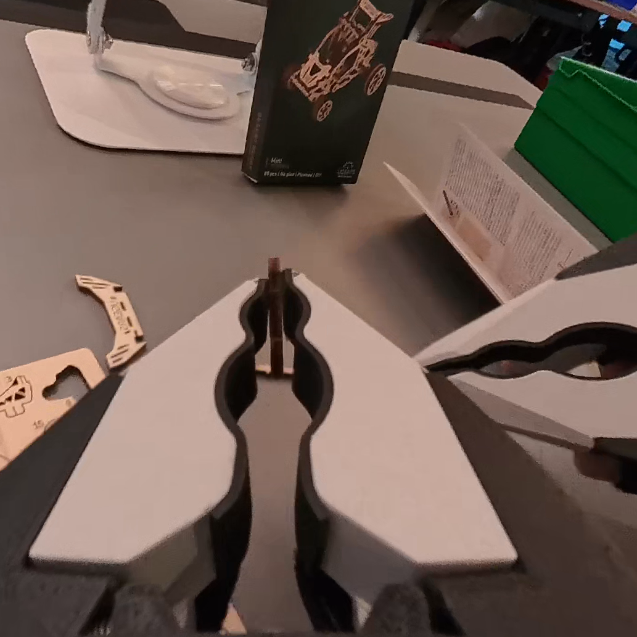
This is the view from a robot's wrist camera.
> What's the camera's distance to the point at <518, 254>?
Looks like 13.9 in.
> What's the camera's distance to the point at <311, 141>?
Looks like 14.0 in.
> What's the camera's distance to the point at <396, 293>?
Looks like 13.2 in.
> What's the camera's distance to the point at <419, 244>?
Looks like 15.4 in.
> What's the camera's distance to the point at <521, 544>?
Looks like 2.6 in.
